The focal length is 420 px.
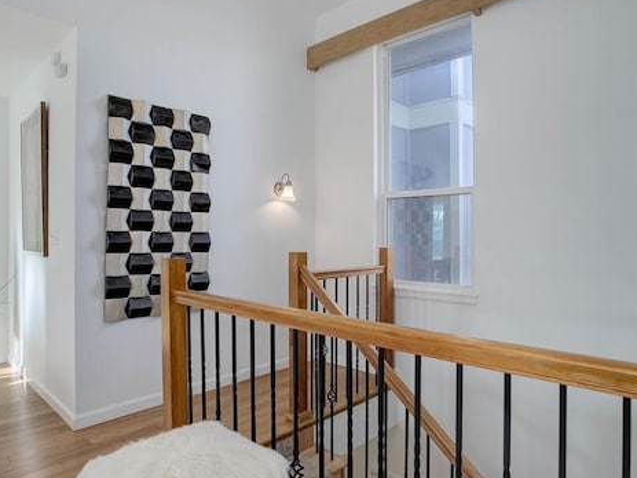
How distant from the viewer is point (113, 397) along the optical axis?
280 cm

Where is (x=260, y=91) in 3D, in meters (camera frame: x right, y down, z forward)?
(-0.48, -1.25, 3.63)

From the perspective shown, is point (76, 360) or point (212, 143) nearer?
point (76, 360)

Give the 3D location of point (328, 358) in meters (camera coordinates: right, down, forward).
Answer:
(0.10, 1.07, 3.82)

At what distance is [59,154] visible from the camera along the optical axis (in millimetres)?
2861

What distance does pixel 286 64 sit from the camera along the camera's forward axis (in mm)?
3827

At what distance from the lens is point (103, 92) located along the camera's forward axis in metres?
2.76

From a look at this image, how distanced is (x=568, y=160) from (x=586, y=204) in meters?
0.29

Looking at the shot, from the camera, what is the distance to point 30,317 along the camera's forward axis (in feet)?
11.3

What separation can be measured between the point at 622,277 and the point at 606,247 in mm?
189

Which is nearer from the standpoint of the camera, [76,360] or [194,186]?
[76,360]

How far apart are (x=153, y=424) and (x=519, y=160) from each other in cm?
285

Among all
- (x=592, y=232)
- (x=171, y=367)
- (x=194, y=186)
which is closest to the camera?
(x=171, y=367)

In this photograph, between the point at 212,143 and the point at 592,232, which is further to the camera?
the point at 212,143

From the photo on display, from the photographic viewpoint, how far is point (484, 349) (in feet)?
3.15

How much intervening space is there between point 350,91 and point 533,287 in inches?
88.0

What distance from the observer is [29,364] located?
345 centimetres

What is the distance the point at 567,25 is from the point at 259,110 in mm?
2327

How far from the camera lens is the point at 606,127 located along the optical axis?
2.36 metres

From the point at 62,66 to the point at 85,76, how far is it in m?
0.22

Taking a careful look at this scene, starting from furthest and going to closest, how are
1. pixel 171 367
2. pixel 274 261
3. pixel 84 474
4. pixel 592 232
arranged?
pixel 274 261 → pixel 592 232 → pixel 171 367 → pixel 84 474

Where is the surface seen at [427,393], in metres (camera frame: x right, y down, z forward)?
(0.83, 1.17, 3.17)

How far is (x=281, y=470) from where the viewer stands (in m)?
1.26
